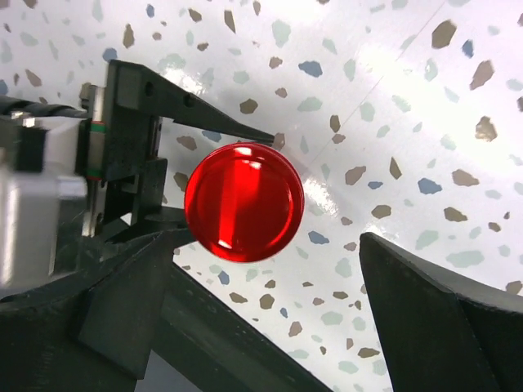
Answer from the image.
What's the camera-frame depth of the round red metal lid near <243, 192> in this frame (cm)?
The round red metal lid near <243, 192> sits 16.5 cm from the camera.
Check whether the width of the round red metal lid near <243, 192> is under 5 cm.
No
